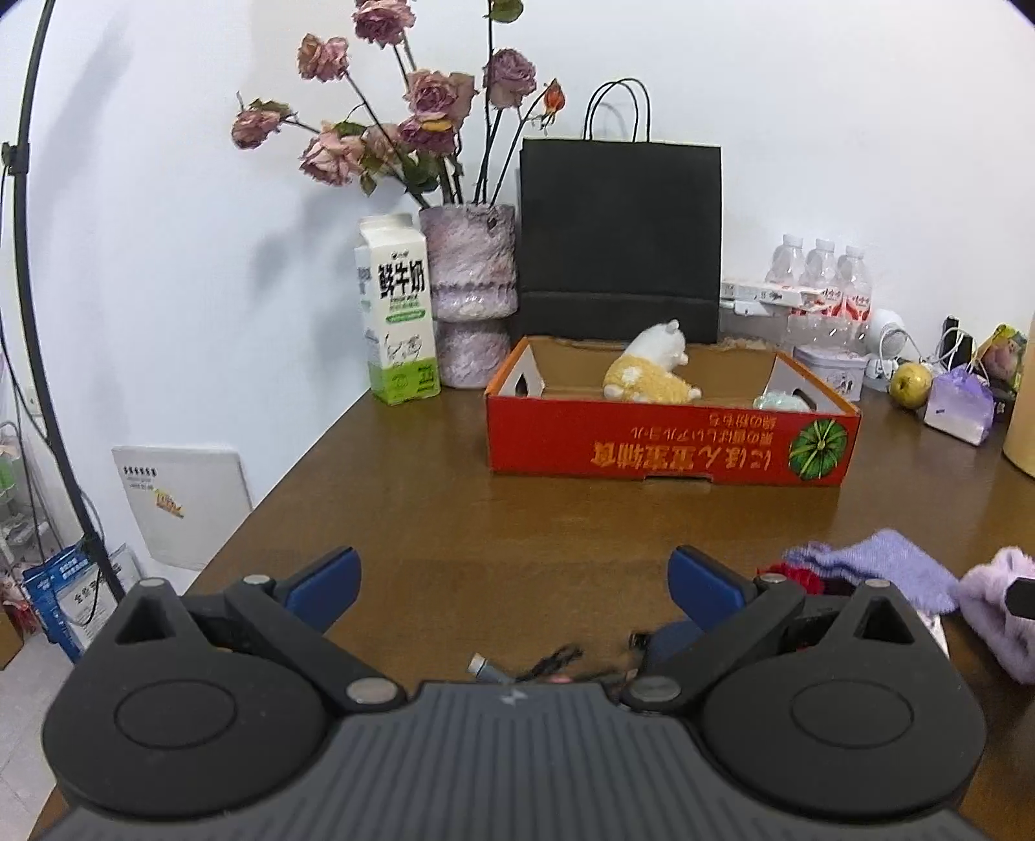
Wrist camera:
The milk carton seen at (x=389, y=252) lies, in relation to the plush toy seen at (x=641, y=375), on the left side of it in the image.
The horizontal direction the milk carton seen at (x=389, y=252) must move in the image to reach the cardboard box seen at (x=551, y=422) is right.
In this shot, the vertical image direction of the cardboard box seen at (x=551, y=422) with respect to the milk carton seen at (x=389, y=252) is down.
